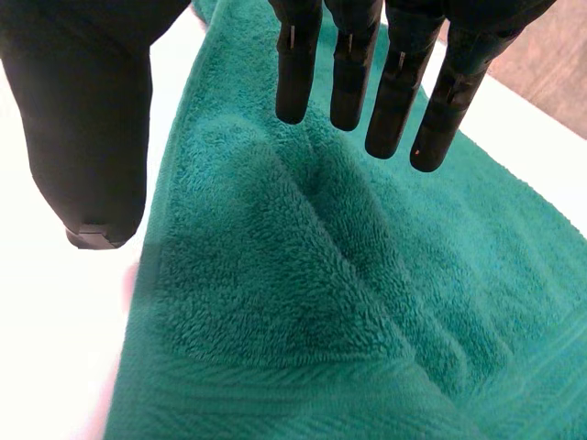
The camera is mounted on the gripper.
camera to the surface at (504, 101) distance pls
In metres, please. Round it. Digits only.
0.58
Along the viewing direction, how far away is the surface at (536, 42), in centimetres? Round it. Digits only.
65
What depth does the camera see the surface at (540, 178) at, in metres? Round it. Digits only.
0.37
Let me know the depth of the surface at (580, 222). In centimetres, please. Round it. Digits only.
33
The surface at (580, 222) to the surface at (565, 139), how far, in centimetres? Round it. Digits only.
30
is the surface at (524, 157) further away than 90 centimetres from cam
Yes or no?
no
